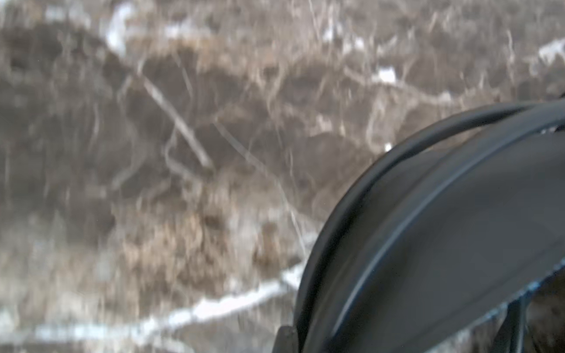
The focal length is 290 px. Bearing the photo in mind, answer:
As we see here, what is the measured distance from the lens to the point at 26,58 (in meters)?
0.121

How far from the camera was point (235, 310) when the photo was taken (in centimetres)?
12.7

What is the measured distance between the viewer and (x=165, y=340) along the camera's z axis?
0.406ft

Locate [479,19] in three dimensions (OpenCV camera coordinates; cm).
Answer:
(10.0, -7.4, 14.1)

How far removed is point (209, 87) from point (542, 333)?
0.652 ft

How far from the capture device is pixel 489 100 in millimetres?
140

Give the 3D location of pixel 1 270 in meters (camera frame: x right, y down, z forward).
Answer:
(-0.105, 0.033, 0.119)

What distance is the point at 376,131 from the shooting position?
0.440 ft

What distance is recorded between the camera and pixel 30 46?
0.398 ft

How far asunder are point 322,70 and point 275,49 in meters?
0.022

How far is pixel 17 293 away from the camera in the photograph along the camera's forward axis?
119mm

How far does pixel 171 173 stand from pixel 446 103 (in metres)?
0.131

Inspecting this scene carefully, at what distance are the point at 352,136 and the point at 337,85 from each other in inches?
0.89

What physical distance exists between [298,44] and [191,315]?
0.118m

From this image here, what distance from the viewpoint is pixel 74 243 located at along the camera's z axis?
121mm

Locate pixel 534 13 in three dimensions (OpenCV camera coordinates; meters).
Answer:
(0.133, -0.080, 0.144)

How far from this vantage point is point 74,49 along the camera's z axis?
4.83 inches

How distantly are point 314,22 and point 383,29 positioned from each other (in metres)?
0.033
